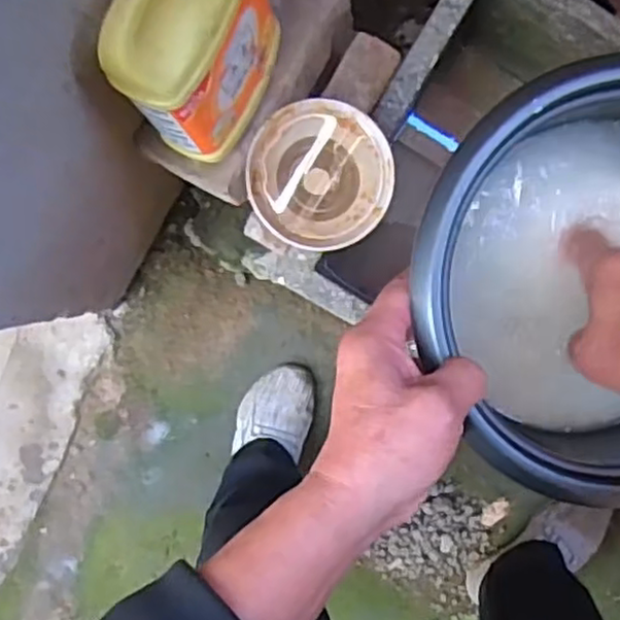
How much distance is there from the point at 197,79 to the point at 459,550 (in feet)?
2.581

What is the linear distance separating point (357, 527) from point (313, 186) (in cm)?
42.4

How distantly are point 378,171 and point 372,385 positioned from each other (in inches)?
15.65

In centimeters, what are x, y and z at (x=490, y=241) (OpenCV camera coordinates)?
(11.3, -4.1, 44.6)

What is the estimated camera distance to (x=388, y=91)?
72.9 centimetres

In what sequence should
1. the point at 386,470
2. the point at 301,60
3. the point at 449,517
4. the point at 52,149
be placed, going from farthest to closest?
the point at 449,517, the point at 301,60, the point at 52,149, the point at 386,470

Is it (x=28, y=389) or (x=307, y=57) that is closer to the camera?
(x=307, y=57)

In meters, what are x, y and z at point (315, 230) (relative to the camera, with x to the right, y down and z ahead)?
(0.007, -0.074, 0.695)

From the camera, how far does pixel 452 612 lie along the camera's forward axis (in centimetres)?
103.9

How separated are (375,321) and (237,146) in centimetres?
36.2

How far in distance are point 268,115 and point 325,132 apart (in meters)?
0.055

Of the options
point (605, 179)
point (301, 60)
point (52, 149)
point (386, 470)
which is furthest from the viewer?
point (301, 60)

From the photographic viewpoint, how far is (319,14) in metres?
0.689

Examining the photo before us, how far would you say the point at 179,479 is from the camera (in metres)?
1.050

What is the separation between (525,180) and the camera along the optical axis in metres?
0.438

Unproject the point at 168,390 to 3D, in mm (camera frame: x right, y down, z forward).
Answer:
(-200, 118, 1038)

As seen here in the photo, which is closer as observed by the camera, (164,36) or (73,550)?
(164,36)

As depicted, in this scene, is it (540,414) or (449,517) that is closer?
(540,414)

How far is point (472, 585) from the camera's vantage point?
103.6 cm

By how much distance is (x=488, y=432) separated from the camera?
37.5 cm

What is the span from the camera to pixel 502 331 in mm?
456

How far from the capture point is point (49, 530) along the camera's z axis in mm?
1081

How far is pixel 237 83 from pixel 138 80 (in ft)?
0.354
